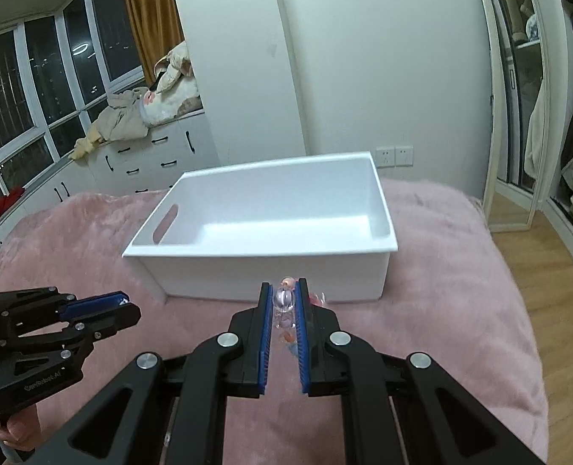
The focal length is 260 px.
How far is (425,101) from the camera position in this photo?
34.47 inches

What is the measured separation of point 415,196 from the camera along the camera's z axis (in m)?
0.38

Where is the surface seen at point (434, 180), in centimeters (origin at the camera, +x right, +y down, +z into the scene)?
(72.0, -24.6, 110.0)

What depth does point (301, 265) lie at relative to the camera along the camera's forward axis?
236 mm

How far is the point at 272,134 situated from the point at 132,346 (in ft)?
2.93

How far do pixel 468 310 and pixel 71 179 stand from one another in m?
2.31

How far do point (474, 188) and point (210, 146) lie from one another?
1.46 m

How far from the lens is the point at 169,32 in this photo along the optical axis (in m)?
1.33

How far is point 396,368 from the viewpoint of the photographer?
0.217ft

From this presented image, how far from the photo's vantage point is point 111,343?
27.6cm

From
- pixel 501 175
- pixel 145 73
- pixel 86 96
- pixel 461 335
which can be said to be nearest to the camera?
pixel 461 335

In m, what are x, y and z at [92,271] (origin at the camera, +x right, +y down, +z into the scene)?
(-0.371, 0.079, 0.396)

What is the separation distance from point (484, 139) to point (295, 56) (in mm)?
923

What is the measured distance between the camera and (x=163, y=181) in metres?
1.61

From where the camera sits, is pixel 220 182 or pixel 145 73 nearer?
pixel 220 182

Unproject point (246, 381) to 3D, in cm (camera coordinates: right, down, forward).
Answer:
(-1.1, 4.1, 6.3)

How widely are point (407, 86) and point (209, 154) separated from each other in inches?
43.99

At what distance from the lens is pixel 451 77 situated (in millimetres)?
771

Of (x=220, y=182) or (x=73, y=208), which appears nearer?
(x=220, y=182)

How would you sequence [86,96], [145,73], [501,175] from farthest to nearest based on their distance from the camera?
[86,96]
[145,73]
[501,175]

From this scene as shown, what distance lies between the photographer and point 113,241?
46.1 centimetres

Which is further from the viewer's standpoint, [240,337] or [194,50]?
[194,50]

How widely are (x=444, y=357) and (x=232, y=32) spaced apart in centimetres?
103.5
